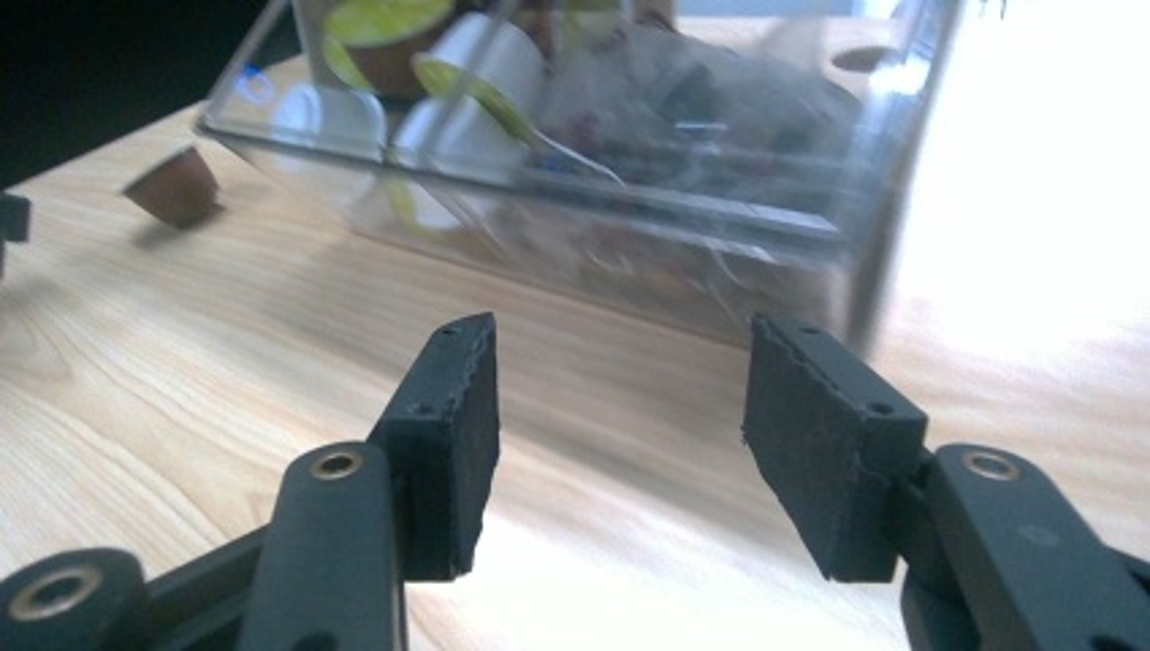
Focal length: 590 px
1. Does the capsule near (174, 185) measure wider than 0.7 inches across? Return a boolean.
True
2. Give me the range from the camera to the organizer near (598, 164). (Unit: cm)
17.0 centimetres
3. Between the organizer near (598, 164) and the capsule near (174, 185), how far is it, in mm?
293 millimetres
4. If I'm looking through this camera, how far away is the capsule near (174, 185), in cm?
33.8 centimetres
